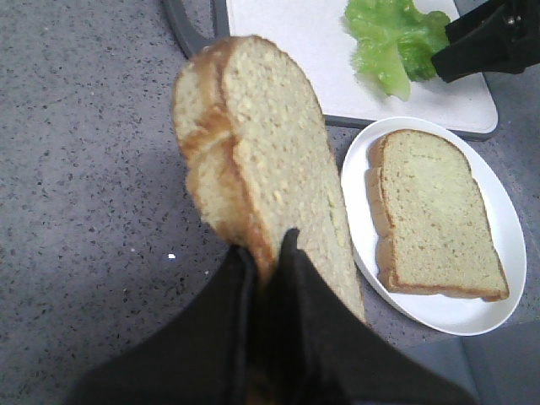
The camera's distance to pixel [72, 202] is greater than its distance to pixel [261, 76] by 11.4 centimeters.
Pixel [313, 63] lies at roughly 37.9 centimeters from the camera.
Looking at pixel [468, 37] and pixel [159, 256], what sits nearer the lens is pixel [159, 256].
